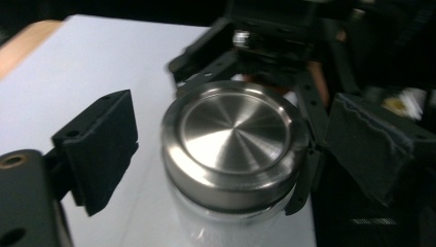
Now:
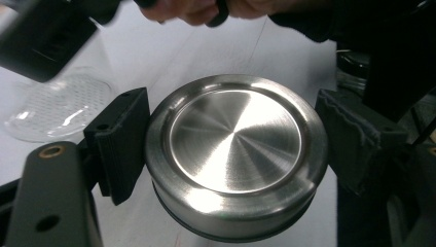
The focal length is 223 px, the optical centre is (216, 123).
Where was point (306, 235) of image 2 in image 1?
[296, 218]
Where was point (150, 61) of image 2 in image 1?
[154, 107]
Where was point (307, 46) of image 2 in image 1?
hidden
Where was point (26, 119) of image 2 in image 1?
hidden
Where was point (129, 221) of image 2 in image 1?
[177, 236]
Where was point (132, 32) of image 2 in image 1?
[130, 82]
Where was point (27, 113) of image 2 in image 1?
hidden
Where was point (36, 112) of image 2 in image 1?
hidden
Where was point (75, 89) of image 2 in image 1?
hidden
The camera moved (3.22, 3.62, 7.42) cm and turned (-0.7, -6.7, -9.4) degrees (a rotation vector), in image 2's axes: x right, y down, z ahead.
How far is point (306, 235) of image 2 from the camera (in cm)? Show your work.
Same point in image 1: (296, 218)
Lens distortion: small
Corrected for the turn = (296, 218) rotated by (0.7, 6.7, 9.4) degrees = (309, 234)
Shift in x = 309 - 306 = 3 px, too small to triangulate
Depth by eye ≈ 16.2 cm
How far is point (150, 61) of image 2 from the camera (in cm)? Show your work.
Same point in image 1: (154, 107)
Lens distortion: small
Corrected for the turn = (154, 107) rotated by (0.7, 6.7, 9.4) degrees = (185, 97)
Shift in y = 97 - 61 = 36 px
Pixels from centre = 97 - 123 = -26 px
Depth = (focal length × move down - pixels from centre × move ahead) / shift = (223 × 3.62 - (-26) × 7.42) / 36 = (807.26 - (-192.92)) / 36 = 1000.18 / 36 = 27.8 cm
